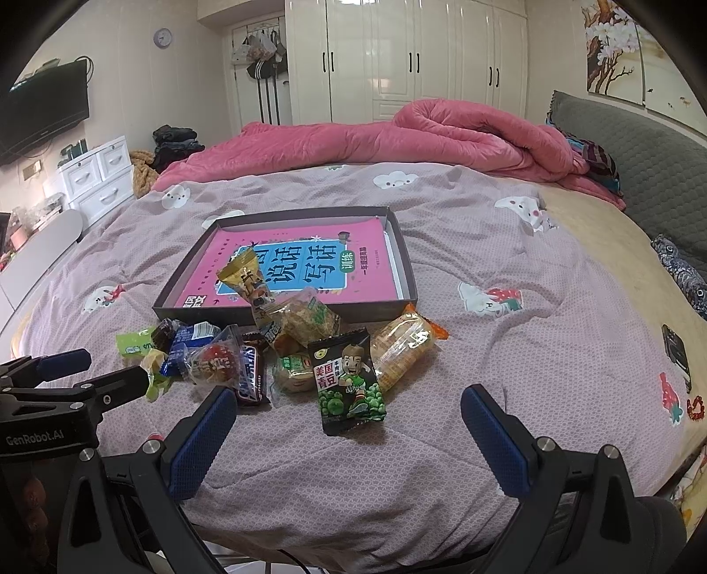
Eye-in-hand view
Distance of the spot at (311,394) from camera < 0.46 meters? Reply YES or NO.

YES

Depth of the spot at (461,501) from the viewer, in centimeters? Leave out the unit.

14.8

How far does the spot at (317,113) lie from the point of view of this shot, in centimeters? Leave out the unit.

215.6

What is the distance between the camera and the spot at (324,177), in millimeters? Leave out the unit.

580

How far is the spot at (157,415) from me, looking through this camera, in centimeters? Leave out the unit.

20.0

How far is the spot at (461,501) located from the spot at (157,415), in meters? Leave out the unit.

0.275

